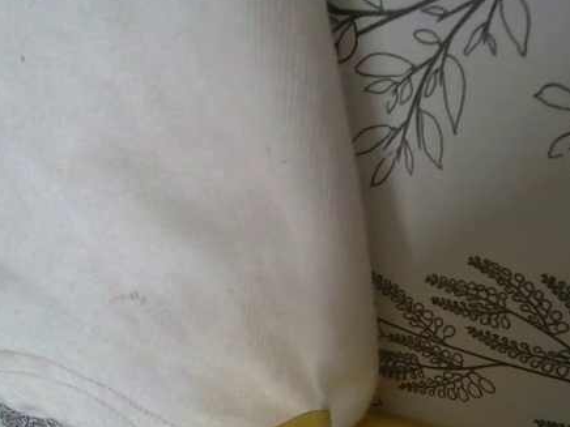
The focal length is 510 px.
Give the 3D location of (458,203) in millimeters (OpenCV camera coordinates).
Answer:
(22, -1, 64)

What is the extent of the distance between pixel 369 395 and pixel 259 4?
0.060 metres

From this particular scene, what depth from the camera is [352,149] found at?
0.232 feet

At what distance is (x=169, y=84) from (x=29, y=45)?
0.035m

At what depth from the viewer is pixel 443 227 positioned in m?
0.067

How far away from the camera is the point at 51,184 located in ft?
0.363

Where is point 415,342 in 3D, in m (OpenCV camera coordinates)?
(0.020, 0.020, 0.076)

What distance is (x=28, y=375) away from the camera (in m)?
0.147

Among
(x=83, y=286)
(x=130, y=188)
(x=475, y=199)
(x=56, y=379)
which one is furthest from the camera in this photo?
(x=56, y=379)

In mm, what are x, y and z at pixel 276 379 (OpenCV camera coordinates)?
(-1, 30, 92)

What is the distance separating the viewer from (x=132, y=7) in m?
0.082

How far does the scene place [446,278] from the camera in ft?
0.228

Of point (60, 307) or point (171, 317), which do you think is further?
point (60, 307)

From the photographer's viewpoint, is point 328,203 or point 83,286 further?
point 83,286

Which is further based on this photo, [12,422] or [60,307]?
[12,422]

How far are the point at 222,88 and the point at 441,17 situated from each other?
3.3 centimetres

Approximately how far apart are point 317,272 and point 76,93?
5.6 cm

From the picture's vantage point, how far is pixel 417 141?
0.065 meters

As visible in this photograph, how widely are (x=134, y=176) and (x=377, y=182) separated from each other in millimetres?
47

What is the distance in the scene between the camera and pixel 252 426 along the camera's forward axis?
100mm

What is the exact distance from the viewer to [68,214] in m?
0.111

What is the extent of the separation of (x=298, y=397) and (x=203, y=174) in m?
0.043

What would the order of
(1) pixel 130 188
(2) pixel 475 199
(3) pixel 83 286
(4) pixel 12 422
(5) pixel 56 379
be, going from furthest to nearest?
1. (4) pixel 12 422
2. (5) pixel 56 379
3. (3) pixel 83 286
4. (1) pixel 130 188
5. (2) pixel 475 199
